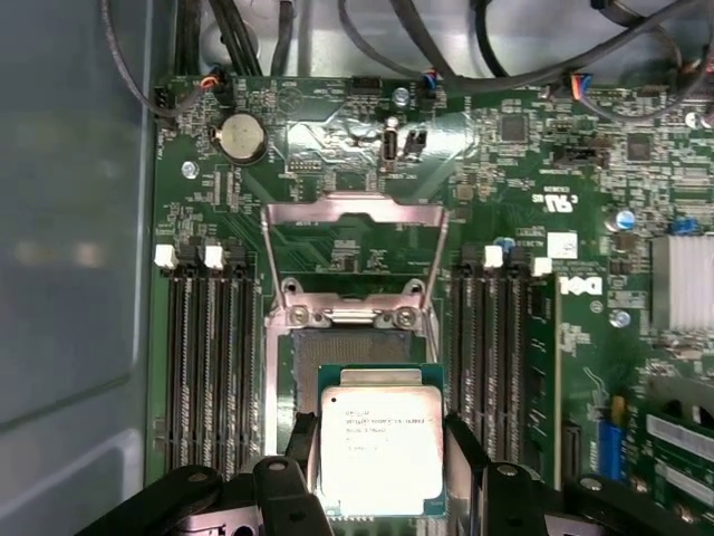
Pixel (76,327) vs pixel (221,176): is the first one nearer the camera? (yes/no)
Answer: yes
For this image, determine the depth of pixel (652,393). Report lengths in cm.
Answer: 17.2 cm
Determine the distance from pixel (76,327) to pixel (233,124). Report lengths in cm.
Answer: 10.4 cm
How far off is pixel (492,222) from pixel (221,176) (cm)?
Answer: 12.4 cm
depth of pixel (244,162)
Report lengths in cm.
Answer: 19.7 cm
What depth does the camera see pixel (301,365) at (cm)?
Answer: 19.3 cm
